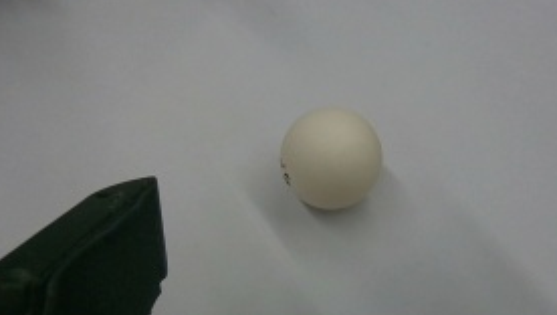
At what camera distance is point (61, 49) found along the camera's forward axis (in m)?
0.239

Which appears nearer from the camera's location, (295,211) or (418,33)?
(295,211)

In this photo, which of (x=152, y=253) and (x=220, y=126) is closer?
(x=152, y=253)

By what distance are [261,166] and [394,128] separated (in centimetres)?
6.7

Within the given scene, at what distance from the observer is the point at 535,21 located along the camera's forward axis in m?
0.257

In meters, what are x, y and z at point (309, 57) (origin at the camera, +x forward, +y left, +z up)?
(0.236, -0.018, 0.053)

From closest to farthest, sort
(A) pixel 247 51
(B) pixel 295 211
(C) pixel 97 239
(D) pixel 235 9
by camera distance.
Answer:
(C) pixel 97 239, (B) pixel 295 211, (A) pixel 247 51, (D) pixel 235 9

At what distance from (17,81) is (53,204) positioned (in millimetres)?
75

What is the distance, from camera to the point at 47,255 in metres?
0.065

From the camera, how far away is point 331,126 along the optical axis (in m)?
0.161

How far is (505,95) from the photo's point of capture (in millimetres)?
220

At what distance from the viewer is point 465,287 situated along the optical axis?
161 mm

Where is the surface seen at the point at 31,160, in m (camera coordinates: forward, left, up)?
(0.199, 0.102, -0.001)

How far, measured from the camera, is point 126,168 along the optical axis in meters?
0.195

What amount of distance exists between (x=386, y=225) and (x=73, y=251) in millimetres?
134

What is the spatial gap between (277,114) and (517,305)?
0.133 metres

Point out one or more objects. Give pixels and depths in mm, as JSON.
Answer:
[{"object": "small white ball", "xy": [331, 158], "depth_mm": 158}]

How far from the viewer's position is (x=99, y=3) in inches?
10.30
